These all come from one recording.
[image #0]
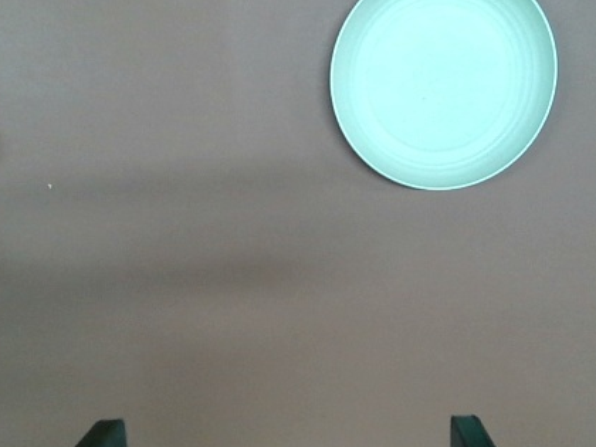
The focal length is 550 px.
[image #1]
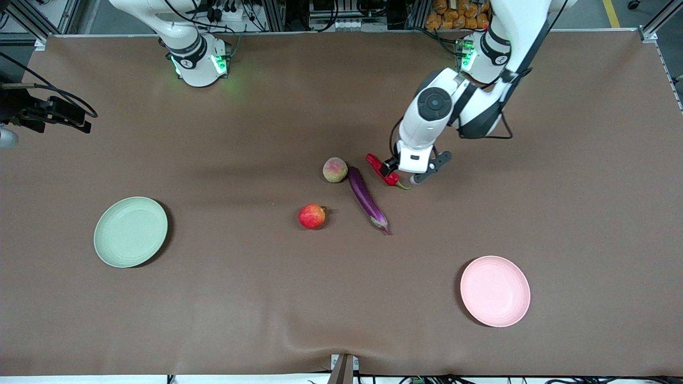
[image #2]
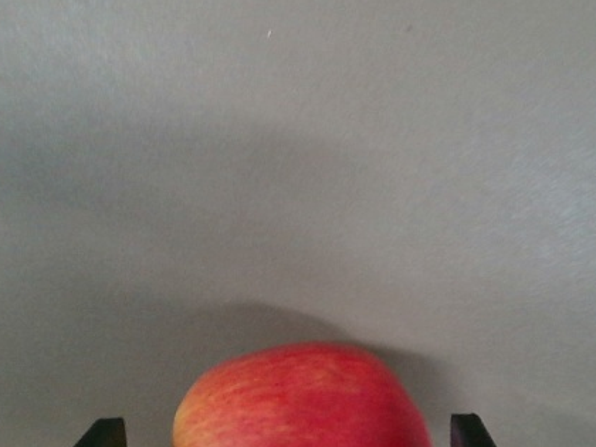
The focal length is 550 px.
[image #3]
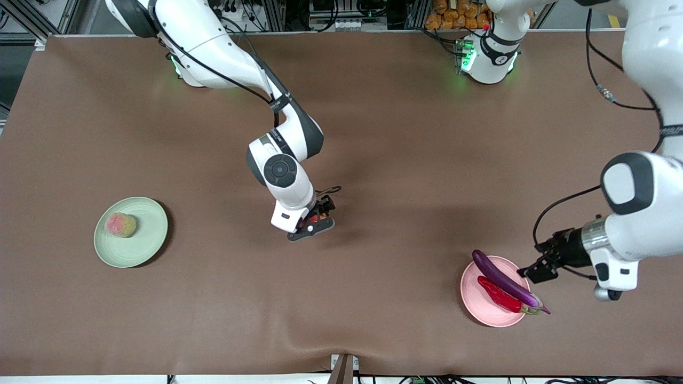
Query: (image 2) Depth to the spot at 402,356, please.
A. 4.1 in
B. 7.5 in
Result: B. 7.5 in
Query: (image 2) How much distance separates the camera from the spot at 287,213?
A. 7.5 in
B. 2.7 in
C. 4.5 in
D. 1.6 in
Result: A. 7.5 in
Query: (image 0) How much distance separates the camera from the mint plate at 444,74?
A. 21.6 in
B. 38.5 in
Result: A. 21.6 in
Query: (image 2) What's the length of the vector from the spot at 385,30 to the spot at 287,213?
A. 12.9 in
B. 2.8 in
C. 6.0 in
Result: B. 2.8 in
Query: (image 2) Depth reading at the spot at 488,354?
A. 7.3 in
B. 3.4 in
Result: A. 7.3 in
